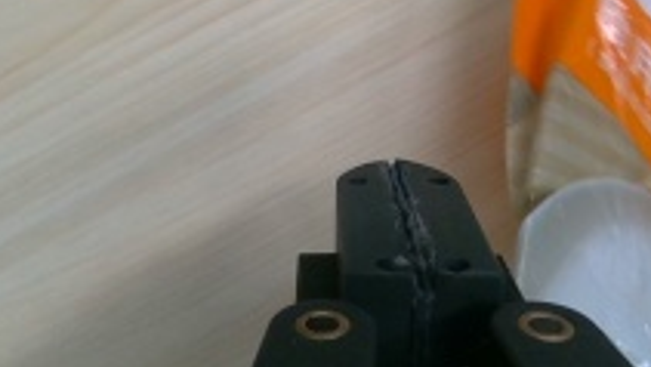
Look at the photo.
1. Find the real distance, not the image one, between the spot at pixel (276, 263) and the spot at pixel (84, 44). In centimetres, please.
6.7
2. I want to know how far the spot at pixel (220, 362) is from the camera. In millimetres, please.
132
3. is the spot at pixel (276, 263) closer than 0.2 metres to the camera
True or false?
true
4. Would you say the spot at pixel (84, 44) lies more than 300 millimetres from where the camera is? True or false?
false
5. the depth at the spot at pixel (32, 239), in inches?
5.4
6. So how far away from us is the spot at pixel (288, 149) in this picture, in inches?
5.9
